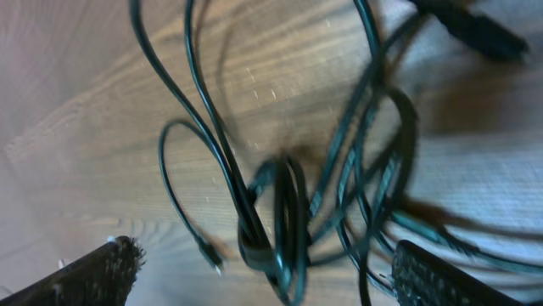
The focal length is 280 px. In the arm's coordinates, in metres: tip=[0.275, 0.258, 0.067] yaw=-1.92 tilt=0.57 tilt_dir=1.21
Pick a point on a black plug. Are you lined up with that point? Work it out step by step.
Black plug: at (487, 37)
Where the gripper would land: (343, 166)
Gap right in the picture ≈ 0.048 m
Gap up in the picture ≈ 0.067 m
Picture right, in the arm's axes = (cos(yaw), sin(yaw)) = (cos(-1.92), sin(-1.92)) = (-0.342, -0.940)
Picture up, in the arm's axes = (-sin(yaw), cos(yaw)) = (0.940, -0.342)
Move = gap right * picture right + gap up * picture up = 0.048 * (-0.342, -0.940) + 0.067 * (0.940, -0.342) = (0.047, -0.068) m
New position = tip + move = (0.275, 0.258) + (0.047, -0.068) = (0.322, 0.190) m
Length of the move = sqrt(0.047^2 + (-0.068)^2) = 0.083 m
Lined up (within 0.02 m)? 0.083 >= 0.02, so no
